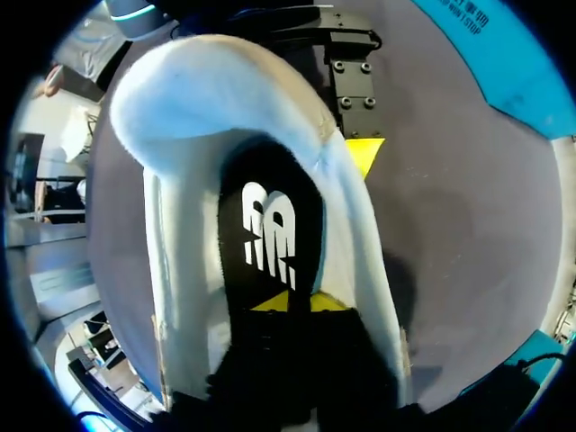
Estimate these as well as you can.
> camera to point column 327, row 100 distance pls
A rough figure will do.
0.12 metres
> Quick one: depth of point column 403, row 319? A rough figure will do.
0.13 metres
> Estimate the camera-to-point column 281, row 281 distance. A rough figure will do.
0.10 metres
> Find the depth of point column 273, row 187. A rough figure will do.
0.10 metres
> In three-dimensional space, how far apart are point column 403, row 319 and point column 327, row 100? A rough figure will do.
0.19 metres
